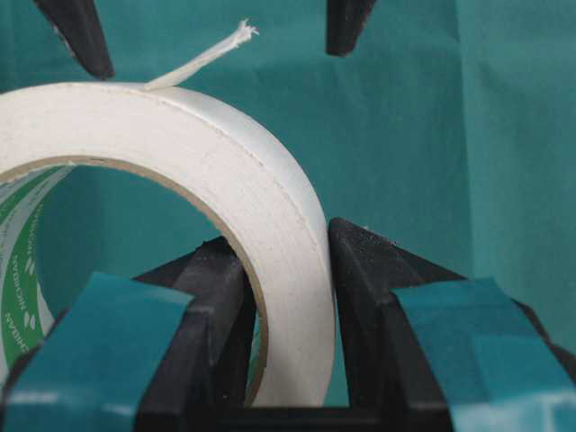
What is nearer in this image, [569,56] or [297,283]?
[297,283]

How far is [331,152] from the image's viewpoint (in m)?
0.317

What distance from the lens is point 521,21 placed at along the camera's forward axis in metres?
0.312

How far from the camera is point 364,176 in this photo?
317 millimetres

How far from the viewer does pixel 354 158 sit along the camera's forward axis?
0.317 m

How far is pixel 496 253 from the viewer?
1.039ft

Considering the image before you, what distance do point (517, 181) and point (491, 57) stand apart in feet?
0.229

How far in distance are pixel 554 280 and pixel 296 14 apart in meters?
0.204

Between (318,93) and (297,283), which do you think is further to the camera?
(318,93)

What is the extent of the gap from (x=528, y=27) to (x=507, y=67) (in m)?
0.024

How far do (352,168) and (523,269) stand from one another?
110 millimetres

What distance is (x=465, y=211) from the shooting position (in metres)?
0.316

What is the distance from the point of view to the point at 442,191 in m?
0.316

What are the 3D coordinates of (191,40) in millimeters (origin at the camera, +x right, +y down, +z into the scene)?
(-49, -97, 323)

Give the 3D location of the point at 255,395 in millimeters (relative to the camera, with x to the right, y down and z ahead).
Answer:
(-5, 41, 127)

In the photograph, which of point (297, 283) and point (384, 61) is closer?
point (297, 283)

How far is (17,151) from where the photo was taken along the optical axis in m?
0.115

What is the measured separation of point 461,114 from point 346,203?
80mm

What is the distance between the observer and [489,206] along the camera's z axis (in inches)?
12.41

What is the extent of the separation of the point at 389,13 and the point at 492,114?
80 mm

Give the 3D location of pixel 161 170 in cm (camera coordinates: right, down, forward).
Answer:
(-2.3, -0.8, 11.4)
